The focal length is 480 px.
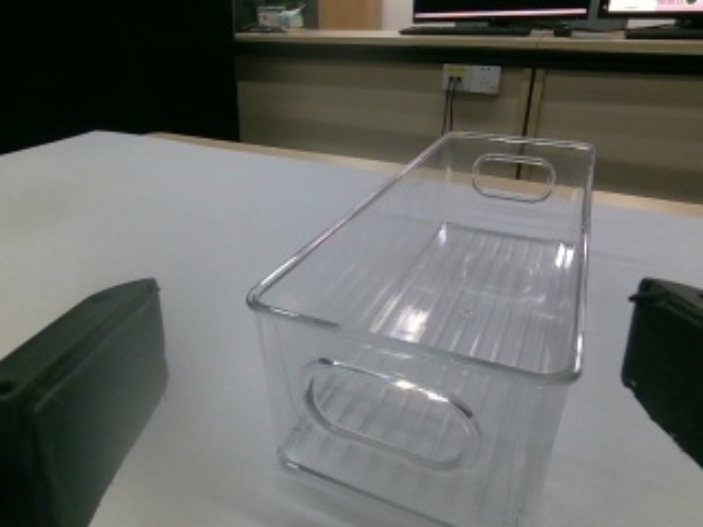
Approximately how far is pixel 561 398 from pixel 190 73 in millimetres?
1521

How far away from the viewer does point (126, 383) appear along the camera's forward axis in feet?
0.237

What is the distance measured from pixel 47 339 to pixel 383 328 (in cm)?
20.8

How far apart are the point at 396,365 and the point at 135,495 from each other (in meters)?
0.114

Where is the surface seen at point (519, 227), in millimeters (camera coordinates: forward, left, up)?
(357, -126, 27)

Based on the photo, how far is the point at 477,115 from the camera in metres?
1.493

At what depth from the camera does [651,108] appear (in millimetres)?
1300

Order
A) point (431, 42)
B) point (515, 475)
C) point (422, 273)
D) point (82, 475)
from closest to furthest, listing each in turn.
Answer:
point (82, 475) < point (515, 475) < point (422, 273) < point (431, 42)

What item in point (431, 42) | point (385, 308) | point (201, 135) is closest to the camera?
point (385, 308)

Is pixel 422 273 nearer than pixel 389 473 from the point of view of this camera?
No

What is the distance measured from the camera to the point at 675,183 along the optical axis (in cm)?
136.1

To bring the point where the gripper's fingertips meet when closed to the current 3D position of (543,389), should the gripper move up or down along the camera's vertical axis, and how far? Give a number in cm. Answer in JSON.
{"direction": "down", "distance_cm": 2.5}

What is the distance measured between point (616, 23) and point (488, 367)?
1.791 meters

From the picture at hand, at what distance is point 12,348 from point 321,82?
1.559 meters

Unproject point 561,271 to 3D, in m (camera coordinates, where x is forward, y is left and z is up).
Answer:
(0.307, -0.135, -0.005)

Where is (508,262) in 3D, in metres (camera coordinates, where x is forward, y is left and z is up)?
(0.322, -0.106, 0.001)

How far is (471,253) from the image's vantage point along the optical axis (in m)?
0.333

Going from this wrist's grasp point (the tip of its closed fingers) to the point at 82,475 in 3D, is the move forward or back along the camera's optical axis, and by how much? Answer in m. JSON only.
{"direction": "back", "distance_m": 0.050}

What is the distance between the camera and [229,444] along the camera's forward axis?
193 millimetres

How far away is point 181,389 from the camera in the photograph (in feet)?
0.725

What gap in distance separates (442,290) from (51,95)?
3.676ft

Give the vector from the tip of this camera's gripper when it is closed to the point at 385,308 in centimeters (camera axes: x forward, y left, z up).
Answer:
(16.2, -1.1, -1.9)

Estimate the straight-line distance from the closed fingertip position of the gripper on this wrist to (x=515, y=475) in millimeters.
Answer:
72

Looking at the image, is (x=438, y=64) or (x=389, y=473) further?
(x=438, y=64)

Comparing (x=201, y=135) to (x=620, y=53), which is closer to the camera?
(x=620, y=53)

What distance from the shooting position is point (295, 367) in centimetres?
15.7

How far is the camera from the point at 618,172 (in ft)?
4.621
